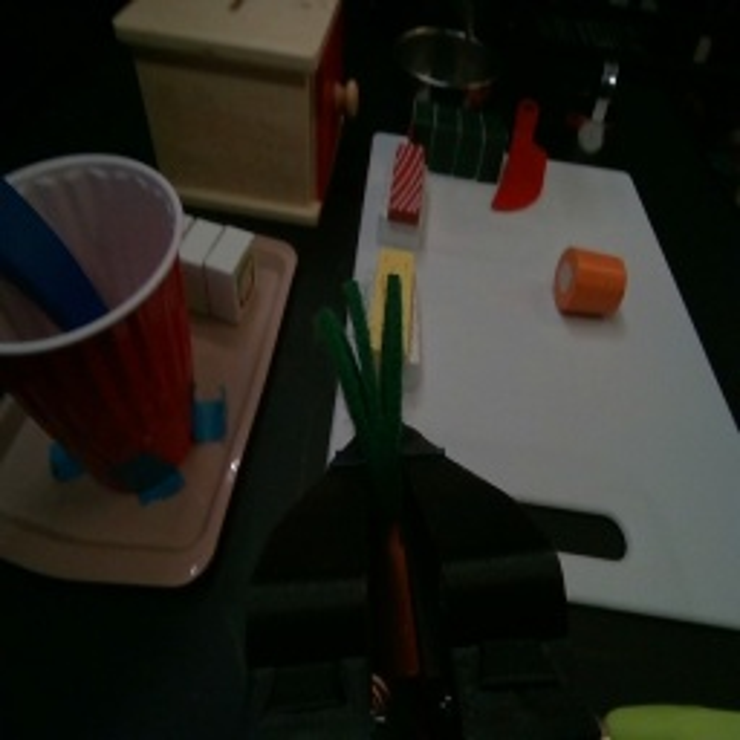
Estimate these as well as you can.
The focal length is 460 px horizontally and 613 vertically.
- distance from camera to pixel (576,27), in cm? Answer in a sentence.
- From where the picture was taken, pixel (576,27) is about 63.5 centimeters away.
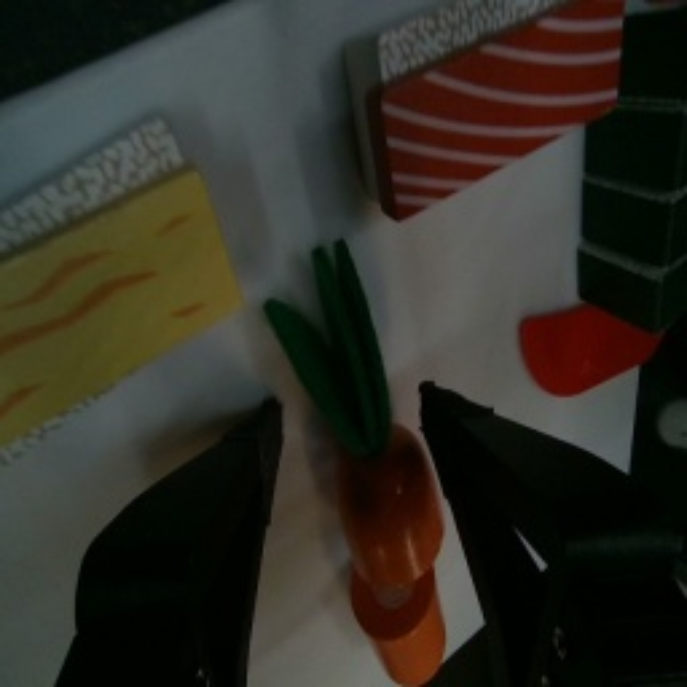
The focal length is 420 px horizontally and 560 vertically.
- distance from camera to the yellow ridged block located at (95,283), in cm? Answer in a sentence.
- From where the picture was taken, the yellow ridged block located at (95,283) is about 8.0 centimeters away.
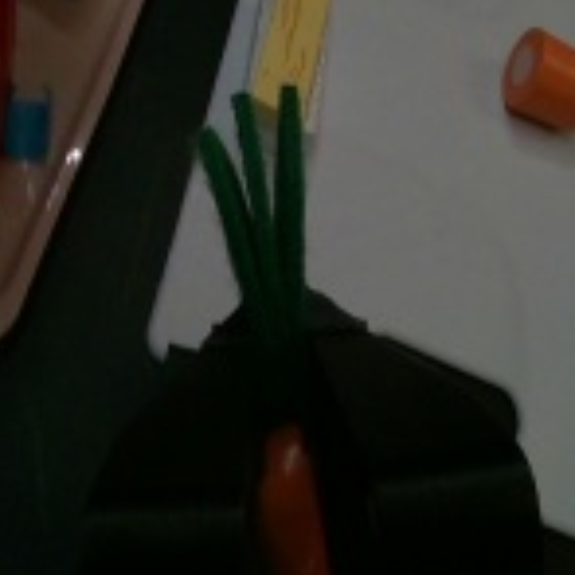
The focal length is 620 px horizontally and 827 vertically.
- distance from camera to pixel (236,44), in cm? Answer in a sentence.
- From where the picture was taken, pixel (236,44) is about 30.8 centimeters away.
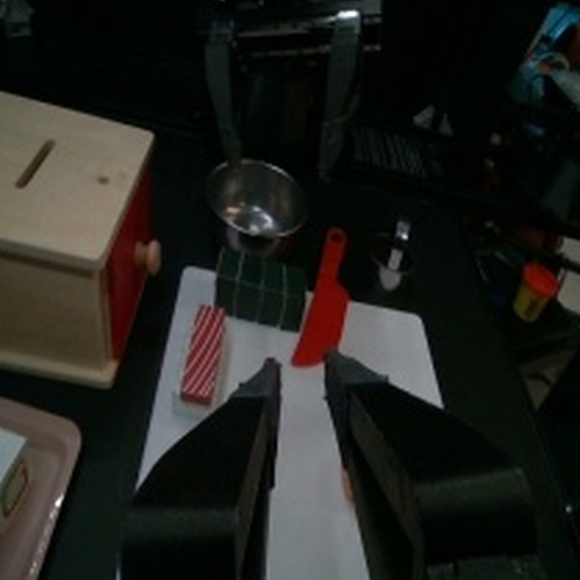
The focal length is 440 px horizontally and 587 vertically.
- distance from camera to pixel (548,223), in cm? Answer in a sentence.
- From where the picture was taken, pixel (548,223) is about 68.0 centimeters away.
